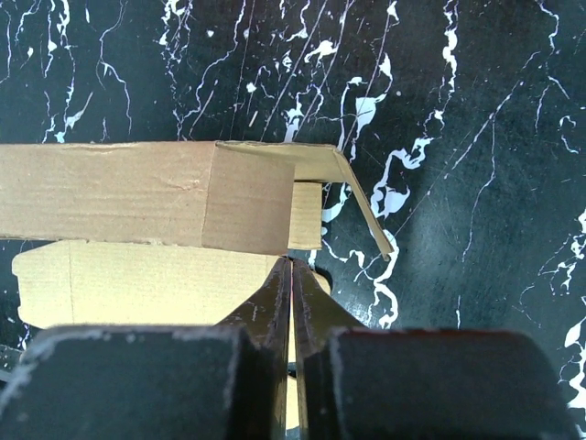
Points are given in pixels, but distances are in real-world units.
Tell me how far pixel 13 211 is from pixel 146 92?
129mm

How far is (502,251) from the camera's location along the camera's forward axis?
0.225m

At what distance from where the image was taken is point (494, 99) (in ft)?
0.709

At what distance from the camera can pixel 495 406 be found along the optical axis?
0.030 metres

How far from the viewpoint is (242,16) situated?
24.4cm

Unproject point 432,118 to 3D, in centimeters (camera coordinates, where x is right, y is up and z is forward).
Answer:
(8.6, 6.6, 22.5)

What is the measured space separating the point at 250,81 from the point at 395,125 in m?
0.103

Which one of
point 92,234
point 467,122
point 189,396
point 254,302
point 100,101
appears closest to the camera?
point 189,396

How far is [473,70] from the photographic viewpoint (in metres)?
0.217

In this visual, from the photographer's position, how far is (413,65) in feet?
0.735

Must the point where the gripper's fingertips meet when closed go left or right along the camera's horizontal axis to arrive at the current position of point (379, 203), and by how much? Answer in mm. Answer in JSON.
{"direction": "right", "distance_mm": 57}

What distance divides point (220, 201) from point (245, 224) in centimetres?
1.5

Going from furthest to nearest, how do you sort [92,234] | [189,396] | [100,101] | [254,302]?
[100,101]
[92,234]
[254,302]
[189,396]

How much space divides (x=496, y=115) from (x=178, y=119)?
214 millimetres

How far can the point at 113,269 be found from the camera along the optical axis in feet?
0.936

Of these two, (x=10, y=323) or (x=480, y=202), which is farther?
(x=10, y=323)

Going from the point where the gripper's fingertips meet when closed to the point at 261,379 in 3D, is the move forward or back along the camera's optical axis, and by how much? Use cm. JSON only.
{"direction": "back", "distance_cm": 10.2}

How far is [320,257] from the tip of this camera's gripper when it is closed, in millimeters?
103

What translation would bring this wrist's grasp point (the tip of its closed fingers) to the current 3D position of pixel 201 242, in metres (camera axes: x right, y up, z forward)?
(-0.039, 0.011, 0.006)

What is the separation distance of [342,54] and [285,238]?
0.458 ft

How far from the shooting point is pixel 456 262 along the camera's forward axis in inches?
9.13

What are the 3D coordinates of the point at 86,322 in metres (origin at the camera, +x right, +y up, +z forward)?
(-0.175, -0.082, 0.295)

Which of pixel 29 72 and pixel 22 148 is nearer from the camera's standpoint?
pixel 22 148

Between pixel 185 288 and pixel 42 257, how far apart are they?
129 mm

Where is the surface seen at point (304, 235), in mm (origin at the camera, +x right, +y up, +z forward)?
(5, -7, 240)

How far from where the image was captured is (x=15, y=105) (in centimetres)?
29.2

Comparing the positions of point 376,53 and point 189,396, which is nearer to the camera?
point 189,396
